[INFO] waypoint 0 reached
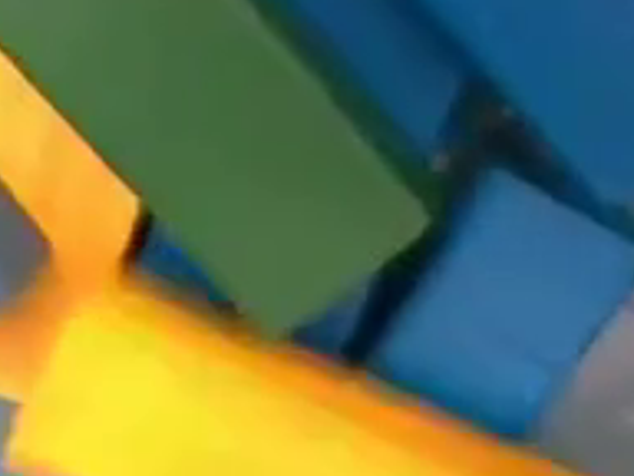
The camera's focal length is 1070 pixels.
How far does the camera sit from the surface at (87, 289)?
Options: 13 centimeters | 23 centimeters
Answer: 13 centimeters
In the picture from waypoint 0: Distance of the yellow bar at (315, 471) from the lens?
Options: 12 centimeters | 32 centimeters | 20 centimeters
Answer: 12 centimeters
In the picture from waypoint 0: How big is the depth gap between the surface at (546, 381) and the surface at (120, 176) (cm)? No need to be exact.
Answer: 2 centimeters
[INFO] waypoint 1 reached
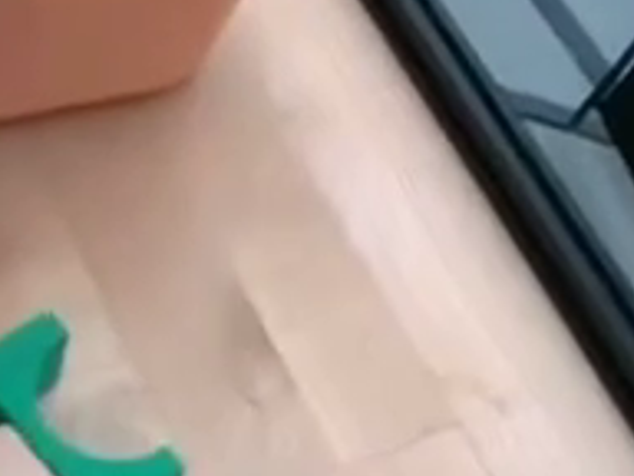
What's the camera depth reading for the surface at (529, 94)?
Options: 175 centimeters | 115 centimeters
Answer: 175 centimeters
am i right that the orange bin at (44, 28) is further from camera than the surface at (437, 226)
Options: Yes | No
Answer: No
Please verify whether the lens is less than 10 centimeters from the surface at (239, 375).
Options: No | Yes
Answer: No
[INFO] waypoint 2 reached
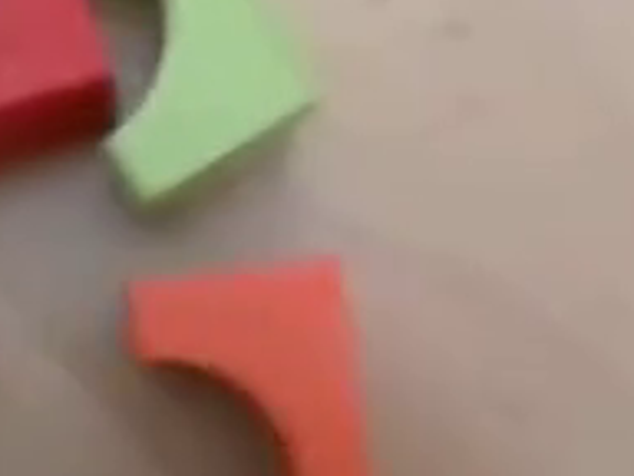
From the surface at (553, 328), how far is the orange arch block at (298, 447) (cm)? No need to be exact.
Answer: 6 centimeters
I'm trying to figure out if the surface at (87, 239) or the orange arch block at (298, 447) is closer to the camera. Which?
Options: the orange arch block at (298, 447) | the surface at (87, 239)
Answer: the orange arch block at (298, 447)
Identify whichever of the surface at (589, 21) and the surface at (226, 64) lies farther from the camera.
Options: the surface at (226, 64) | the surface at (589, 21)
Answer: the surface at (589, 21)
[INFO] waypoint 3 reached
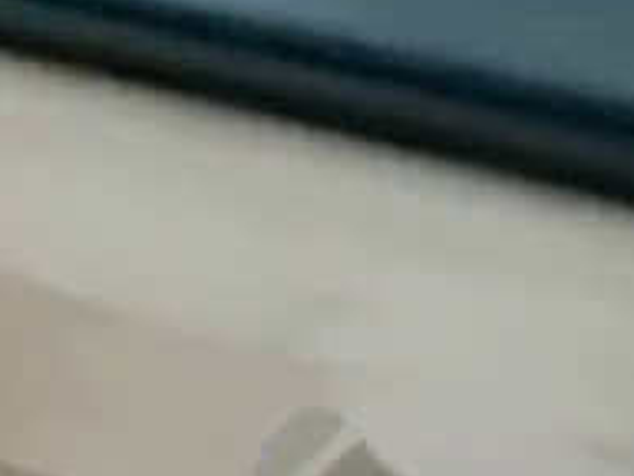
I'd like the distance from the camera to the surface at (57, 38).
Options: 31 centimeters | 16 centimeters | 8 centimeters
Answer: 31 centimeters
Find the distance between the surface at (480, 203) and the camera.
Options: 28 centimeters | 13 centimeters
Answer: 28 centimeters
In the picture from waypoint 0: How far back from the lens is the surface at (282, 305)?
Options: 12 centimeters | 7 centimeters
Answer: 12 centimeters
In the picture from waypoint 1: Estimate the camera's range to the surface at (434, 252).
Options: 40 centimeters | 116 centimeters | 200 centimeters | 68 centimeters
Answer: 40 centimeters
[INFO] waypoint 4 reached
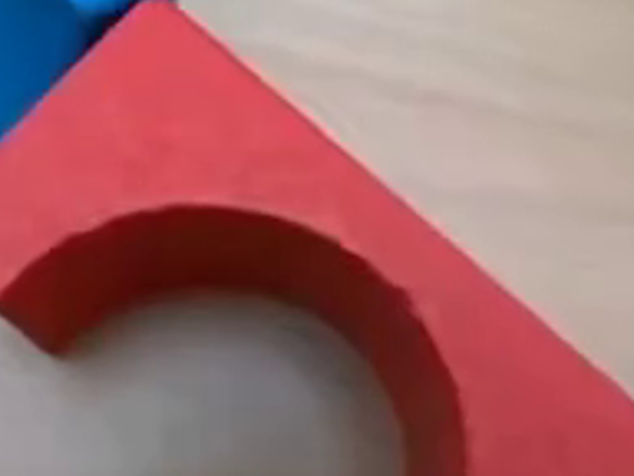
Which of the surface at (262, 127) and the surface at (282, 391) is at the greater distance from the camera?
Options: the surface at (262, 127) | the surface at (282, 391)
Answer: the surface at (282, 391)
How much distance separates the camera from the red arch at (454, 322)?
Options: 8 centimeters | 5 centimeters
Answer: 8 centimeters
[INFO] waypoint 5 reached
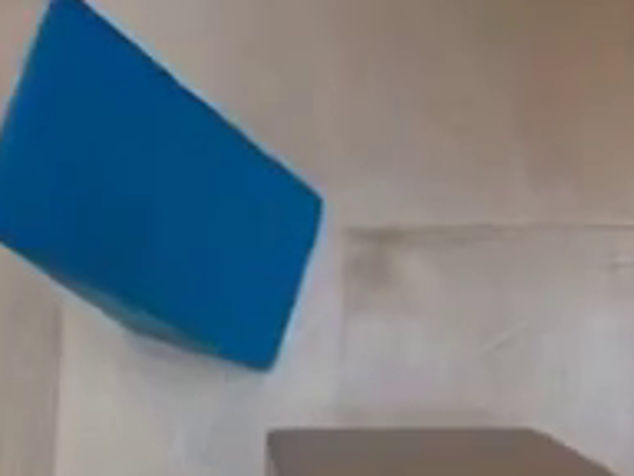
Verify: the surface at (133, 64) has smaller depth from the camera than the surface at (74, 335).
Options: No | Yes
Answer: Yes
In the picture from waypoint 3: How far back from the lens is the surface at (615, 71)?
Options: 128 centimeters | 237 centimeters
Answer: 128 centimeters
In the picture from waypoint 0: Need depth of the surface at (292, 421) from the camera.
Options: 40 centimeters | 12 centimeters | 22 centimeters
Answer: 12 centimeters
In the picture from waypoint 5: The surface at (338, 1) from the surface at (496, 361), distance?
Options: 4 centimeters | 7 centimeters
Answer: 7 centimeters
